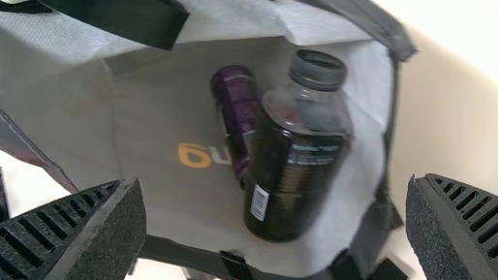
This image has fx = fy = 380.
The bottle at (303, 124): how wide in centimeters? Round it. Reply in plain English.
It measures about 7 centimeters.
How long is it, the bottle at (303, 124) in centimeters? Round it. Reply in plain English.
around 17 centimeters
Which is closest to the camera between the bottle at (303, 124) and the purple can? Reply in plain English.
The nearer one is the bottle.
